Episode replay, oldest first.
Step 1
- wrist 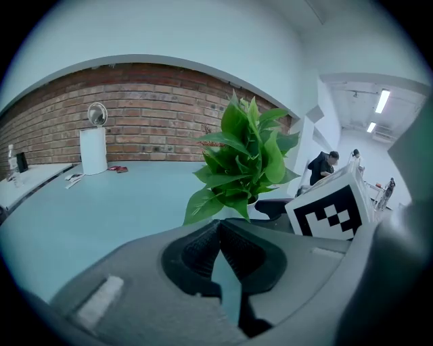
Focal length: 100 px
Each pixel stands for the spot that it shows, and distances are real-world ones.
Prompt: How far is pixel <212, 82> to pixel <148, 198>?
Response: about 0.837 m

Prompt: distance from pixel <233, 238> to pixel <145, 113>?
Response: about 0.781 m

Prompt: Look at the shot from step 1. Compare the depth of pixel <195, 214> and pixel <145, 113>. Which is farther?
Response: pixel <145, 113>

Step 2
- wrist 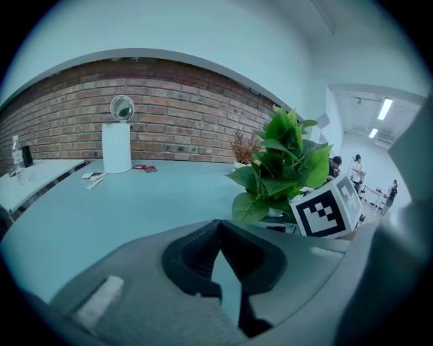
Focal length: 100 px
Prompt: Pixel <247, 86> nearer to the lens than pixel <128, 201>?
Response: no

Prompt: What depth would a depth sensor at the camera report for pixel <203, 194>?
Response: about 0.348 m

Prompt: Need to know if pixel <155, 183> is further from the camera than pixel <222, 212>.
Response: yes

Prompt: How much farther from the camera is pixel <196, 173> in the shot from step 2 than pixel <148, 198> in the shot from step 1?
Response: 0.241 m

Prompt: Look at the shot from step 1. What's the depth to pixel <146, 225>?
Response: about 0.189 m

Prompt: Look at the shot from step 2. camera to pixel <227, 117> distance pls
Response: about 0.726 m

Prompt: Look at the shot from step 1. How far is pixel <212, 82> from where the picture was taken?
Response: about 0.619 m

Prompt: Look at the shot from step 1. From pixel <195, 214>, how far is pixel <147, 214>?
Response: about 0.167 m

